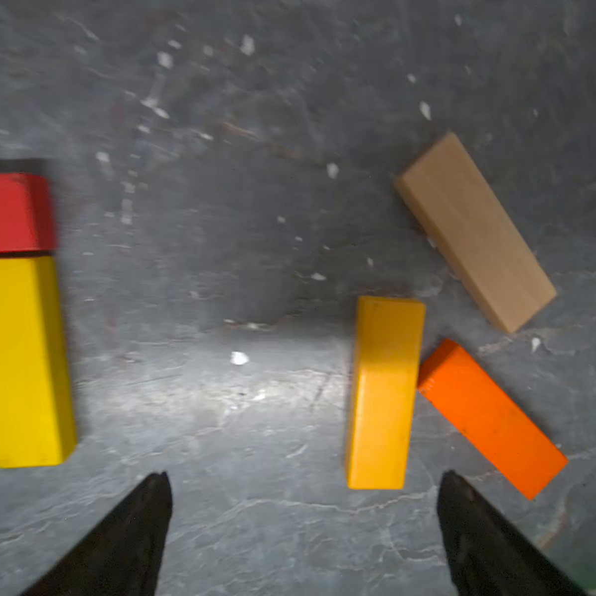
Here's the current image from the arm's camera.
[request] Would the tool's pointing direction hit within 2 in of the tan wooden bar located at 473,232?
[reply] no
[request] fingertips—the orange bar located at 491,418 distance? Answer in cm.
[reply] 11.9
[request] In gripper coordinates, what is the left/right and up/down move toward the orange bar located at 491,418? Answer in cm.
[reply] right by 9.0 / down by 4.1
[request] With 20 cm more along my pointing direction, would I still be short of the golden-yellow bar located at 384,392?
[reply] no
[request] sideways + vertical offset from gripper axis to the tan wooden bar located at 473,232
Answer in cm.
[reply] right by 7.3 / up by 4.4
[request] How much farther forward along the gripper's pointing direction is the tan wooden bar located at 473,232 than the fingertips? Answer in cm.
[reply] 8.9
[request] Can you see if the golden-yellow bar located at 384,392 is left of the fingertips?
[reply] no
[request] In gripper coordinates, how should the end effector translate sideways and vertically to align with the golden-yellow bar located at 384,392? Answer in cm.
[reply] right by 3.3 / down by 2.4
